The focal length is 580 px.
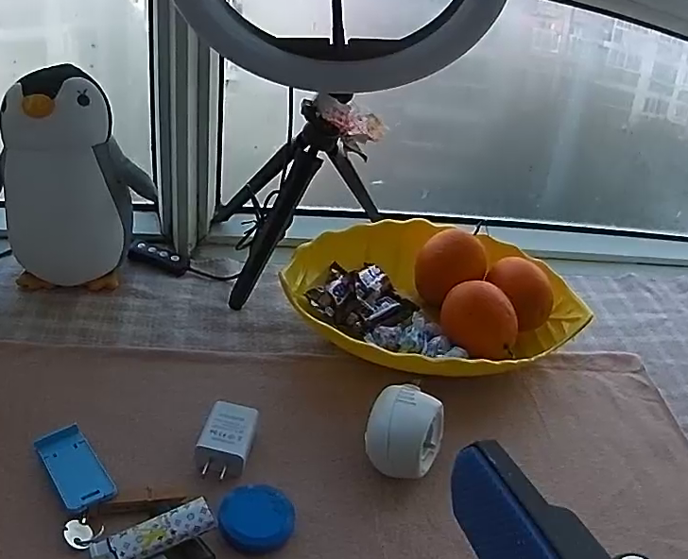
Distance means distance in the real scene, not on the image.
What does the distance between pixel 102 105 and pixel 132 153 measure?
0.399 ft

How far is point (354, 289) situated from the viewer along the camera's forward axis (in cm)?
52.9

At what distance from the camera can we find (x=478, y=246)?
22.29 inches

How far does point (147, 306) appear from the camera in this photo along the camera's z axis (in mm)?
529

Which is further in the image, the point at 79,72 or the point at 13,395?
the point at 79,72

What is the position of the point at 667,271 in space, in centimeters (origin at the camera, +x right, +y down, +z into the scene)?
(47.5, -1.0, 75.6)

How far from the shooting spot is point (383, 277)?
0.57 m

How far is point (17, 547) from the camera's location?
0.30 metres

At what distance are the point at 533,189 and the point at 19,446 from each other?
2.073ft

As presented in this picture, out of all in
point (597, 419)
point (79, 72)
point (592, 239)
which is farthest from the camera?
point (592, 239)

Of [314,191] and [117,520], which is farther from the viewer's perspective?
[314,191]

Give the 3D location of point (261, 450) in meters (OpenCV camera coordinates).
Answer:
(-0.057, 0.126, 0.414)

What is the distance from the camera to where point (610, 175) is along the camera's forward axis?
0.72 m

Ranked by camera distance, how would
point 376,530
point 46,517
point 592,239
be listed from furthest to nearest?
point 592,239 → point 376,530 → point 46,517

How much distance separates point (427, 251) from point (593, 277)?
0.28 metres

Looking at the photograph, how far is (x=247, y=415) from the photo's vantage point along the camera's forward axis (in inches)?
16.28

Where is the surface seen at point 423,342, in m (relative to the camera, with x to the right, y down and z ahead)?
(0.069, 0.053, 0.496)

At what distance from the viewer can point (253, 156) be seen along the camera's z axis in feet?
2.02

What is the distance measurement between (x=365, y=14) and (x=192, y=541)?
0.49 metres

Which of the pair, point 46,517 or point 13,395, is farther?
point 13,395

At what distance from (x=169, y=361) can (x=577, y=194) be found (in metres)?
0.55

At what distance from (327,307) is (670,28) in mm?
529

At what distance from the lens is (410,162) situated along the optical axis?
2.165ft
